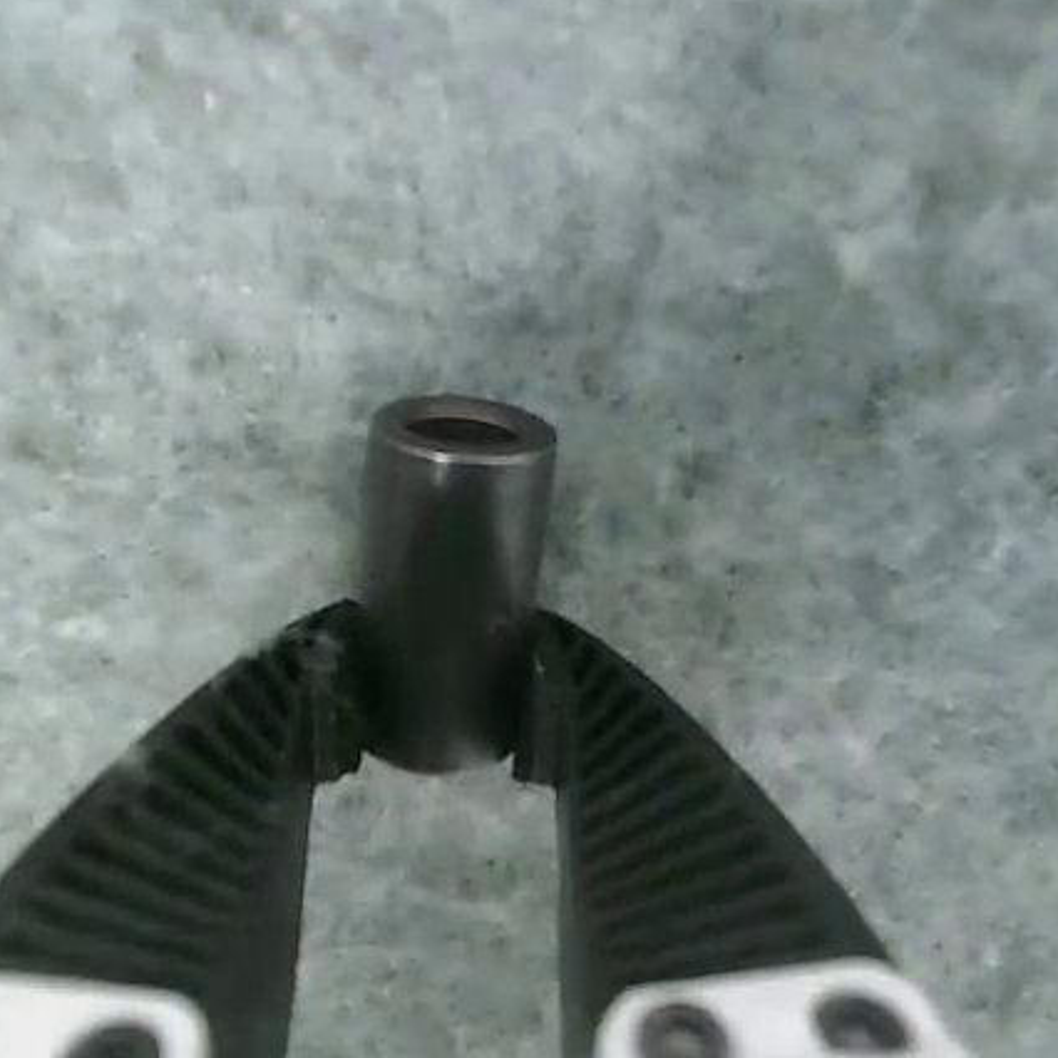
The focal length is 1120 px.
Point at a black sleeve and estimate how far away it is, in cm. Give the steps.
Position in the image: (453, 537)
Opposite edges: (426, 772), (466, 396)
Span in the image = sqrt((466 - 426)^2 + (772 - 396)^2) = 378 px
Real span: about 3.9 cm
Distance from the camera = focal length * real span / span in the image = 1120 * 3.9 / 378 = 11.6 cm
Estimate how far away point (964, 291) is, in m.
0.121
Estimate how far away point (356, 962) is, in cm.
13.6
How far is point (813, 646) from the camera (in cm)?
12.9
